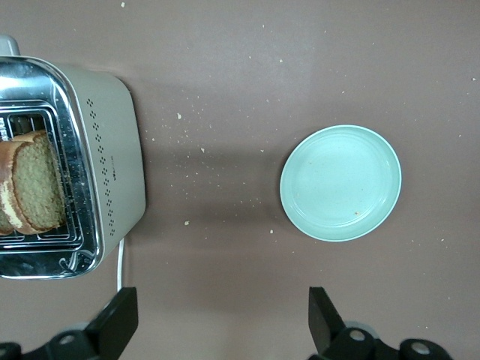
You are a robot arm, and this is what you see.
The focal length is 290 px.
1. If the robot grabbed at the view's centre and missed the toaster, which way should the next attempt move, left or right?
left
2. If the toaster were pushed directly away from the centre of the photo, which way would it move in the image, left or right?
left
